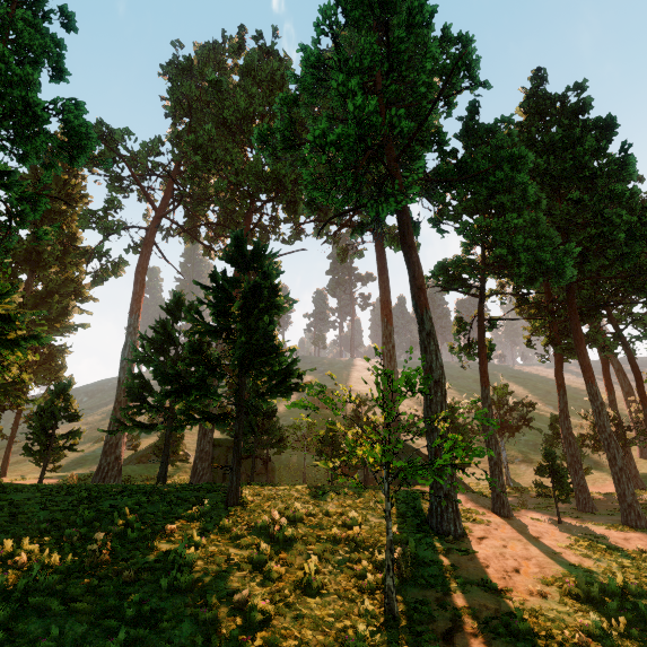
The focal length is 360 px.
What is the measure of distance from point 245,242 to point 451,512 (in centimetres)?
1369

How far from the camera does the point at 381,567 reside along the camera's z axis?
9619 mm

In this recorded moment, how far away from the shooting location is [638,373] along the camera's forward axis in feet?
87.4

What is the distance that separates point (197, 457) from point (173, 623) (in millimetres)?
22070

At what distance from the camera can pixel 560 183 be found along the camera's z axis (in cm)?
2483

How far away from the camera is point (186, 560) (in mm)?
8185

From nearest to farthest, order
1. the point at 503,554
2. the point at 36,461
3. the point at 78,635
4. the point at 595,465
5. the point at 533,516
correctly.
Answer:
the point at 78,635
the point at 503,554
the point at 533,516
the point at 36,461
the point at 595,465

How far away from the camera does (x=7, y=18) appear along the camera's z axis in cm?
1526

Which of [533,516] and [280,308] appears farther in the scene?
[533,516]

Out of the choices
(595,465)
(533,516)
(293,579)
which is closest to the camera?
(293,579)

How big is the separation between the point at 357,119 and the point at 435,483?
46.5 ft

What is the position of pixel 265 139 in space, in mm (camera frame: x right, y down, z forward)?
(-3218, -10034, 20039)

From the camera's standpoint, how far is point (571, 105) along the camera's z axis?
26231mm

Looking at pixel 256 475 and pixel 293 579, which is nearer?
pixel 293 579

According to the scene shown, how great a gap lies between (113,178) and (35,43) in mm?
24335

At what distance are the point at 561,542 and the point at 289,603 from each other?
12.2 m

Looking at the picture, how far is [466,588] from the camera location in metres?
9.02

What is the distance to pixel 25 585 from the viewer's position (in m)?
6.86

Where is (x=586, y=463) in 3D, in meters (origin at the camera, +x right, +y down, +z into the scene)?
(26.52, 14.26, 37.10)

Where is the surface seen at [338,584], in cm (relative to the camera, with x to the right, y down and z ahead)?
(34, 639, 864)

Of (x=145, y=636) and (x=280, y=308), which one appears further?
(x=280, y=308)

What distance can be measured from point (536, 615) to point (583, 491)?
66.7 ft

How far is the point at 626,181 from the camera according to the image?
81.4 feet
